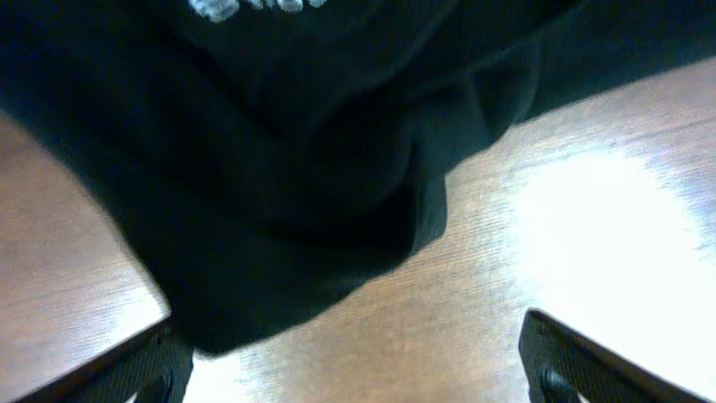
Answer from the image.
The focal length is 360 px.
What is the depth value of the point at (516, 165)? 154 millimetres
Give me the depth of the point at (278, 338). 179 millimetres
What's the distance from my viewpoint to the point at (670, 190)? 162 millimetres
